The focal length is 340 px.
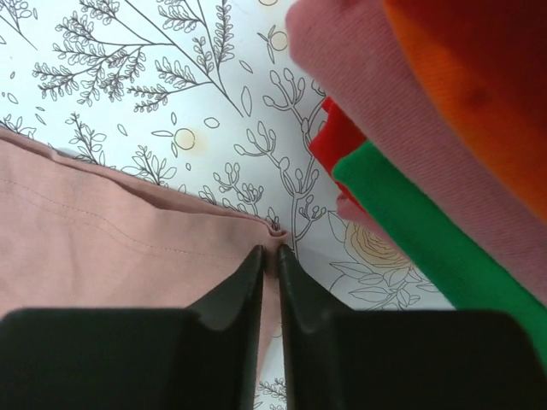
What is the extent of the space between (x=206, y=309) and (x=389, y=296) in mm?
105

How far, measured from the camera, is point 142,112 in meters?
0.14

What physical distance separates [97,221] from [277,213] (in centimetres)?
8.4

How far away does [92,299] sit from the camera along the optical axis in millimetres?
167

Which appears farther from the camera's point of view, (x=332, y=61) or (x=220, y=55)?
(x=220, y=55)

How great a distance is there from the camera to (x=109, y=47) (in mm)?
134

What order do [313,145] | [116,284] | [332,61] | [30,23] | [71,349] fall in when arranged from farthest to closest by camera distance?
[116,284] > [30,23] > [313,145] > [332,61] > [71,349]

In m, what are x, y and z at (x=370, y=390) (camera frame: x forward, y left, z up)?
(0.030, -0.009, -0.016)

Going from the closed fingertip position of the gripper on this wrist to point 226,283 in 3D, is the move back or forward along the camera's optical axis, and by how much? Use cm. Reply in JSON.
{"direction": "back", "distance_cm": 5.1}

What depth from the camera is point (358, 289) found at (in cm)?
15.5

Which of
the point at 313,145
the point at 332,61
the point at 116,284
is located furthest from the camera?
the point at 116,284

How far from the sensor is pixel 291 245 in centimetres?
15.1

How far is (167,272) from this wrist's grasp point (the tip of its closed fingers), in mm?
52

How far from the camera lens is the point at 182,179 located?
0.15m

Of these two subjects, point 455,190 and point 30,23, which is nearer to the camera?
point 455,190

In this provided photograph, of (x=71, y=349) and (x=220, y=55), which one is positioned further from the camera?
(x=220, y=55)

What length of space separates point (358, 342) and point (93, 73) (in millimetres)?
150

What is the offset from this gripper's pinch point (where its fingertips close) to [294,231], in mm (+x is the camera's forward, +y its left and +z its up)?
(0, -11, 9)

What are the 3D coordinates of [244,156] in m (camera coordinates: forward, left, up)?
(0.142, 0.012, 0.022)

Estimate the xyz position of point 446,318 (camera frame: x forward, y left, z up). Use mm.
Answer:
(33, -17, -11)

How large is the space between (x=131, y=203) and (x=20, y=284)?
79 mm

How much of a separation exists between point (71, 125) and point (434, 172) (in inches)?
5.76

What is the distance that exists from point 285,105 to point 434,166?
82 mm

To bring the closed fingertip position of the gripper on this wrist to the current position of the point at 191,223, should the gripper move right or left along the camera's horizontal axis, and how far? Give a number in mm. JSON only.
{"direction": "left", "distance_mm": 35}

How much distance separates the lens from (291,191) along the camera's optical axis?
144mm

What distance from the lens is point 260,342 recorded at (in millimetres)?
167

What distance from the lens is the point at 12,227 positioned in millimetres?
161
